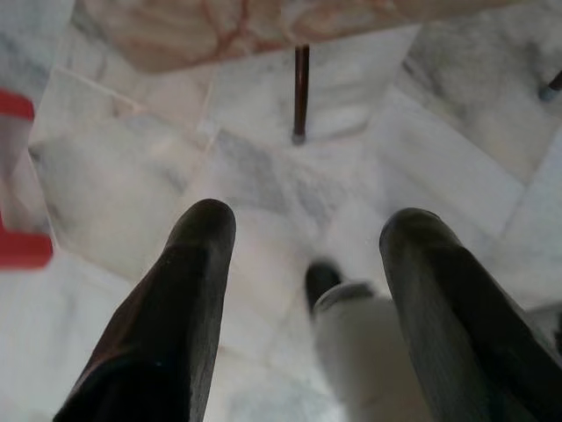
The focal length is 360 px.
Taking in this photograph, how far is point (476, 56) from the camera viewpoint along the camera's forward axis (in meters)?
0.67

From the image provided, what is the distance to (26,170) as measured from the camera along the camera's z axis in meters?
0.69

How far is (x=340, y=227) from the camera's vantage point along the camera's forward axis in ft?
2.16

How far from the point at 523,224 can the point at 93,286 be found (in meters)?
0.80

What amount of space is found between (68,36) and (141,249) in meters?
0.44

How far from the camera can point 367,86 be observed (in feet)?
2.21

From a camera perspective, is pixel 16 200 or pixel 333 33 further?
pixel 16 200

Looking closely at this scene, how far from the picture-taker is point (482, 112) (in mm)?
666

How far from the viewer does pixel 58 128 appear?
0.69m

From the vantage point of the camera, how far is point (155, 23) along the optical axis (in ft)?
1.12

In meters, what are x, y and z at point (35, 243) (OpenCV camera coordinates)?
(-0.447, 0.061, 0.642)

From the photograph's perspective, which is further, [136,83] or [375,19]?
[136,83]

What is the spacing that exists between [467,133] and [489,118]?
0.165ft

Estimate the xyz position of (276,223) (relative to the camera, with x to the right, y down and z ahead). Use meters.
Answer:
(-0.014, 0.027, 0.661)

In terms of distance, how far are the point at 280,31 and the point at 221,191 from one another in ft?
1.11

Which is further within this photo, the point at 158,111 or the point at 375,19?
the point at 158,111

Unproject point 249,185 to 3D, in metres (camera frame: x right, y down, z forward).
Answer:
(-0.063, -0.045, 0.667)

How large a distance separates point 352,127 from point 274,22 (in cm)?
32.9

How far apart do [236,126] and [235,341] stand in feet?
1.30

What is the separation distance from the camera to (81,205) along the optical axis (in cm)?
67.7

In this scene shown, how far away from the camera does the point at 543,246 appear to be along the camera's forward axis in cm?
64.9
